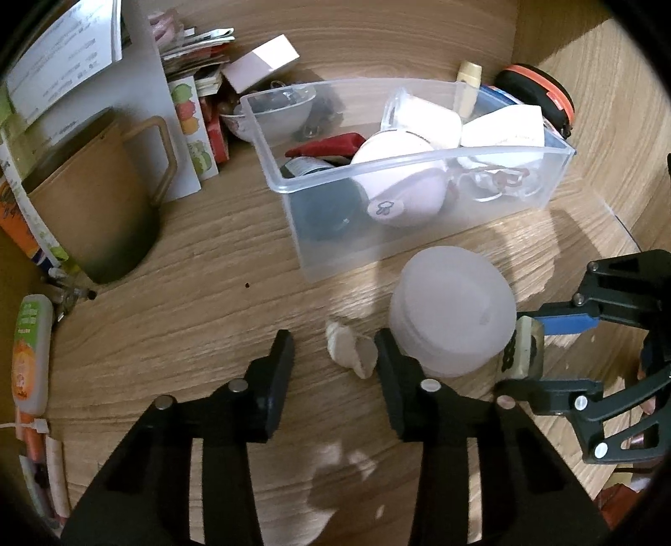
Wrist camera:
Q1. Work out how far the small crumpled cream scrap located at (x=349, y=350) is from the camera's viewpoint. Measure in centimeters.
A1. About 12.0 centimeters from the camera.

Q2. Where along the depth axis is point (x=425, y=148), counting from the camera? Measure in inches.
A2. Close to 5.0 inches.

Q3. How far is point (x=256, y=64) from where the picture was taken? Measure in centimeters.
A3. 17.7 centimeters, roughly.

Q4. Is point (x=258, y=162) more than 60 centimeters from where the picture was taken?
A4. No.

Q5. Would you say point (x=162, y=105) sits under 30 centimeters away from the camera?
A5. Yes.

